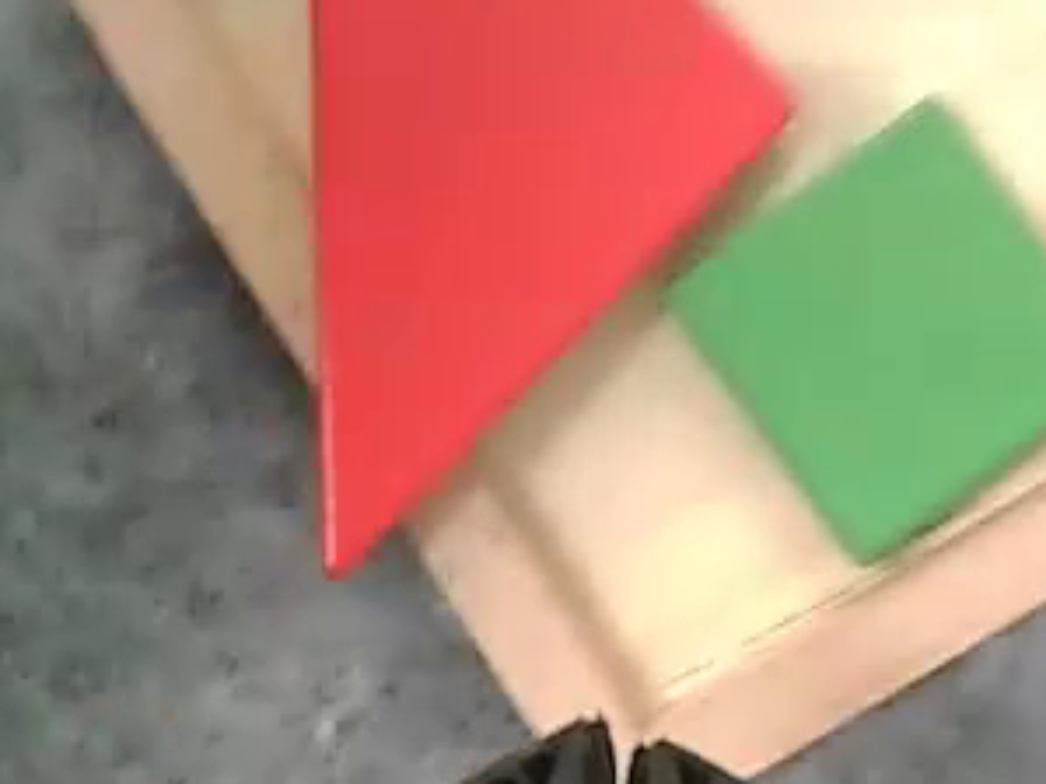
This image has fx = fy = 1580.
The green square is approximately 1.3 in in width.
The distance between the lens and the red triangle is 6.3 in.
